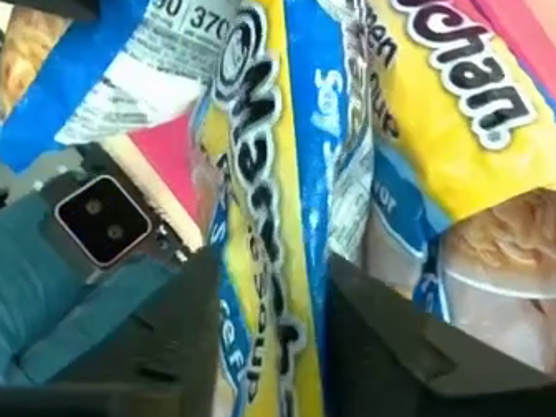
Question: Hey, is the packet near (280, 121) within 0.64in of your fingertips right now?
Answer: no

